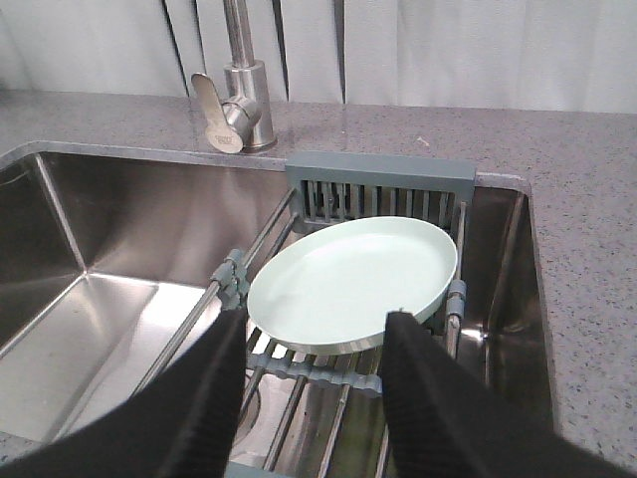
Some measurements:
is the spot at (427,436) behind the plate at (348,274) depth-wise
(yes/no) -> no
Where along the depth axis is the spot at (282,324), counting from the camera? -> around 41.4 centimeters
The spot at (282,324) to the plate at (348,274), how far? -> around 8.1 centimeters
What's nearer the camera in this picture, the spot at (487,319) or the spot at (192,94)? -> the spot at (487,319)
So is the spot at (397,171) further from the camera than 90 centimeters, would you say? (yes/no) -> no
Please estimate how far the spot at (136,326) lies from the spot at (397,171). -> around 37.4 centimeters
